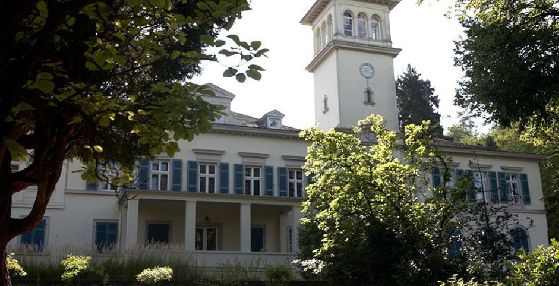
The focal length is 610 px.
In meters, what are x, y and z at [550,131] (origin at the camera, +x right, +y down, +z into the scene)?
(10.07, -0.44, 22.52)

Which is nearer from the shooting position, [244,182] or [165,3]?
[165,3]

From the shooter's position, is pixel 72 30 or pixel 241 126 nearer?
pixel 72 30

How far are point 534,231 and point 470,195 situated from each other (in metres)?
16.1

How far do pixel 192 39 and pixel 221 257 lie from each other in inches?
665

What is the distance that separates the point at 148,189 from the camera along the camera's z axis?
87.4 ft

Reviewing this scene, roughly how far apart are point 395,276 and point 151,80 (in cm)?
1061

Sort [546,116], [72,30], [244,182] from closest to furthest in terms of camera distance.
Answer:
[72,30] → [546,116] → [244,182]

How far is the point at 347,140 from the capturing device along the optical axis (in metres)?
19.7

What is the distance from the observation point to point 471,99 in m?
18.4

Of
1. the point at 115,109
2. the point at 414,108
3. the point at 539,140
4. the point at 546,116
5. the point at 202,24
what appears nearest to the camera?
the point at 115,109

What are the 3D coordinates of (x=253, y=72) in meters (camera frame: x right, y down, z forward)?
(-0.22, -0.59, 5.10)

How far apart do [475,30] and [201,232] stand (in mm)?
16239

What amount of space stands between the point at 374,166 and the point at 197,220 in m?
11.3

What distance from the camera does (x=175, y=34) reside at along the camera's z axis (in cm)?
703

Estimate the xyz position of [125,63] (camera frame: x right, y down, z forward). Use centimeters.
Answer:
(-187, -97, 747)

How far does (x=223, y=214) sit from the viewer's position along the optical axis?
28.6 m

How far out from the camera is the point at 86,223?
86.7 feet

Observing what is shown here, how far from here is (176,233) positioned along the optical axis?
2759 cm

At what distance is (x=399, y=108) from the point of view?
162 ft

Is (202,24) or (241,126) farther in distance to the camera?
(241,126)

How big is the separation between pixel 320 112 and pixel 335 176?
15.9 metres

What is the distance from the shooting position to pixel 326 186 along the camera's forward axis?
19475 millimetres
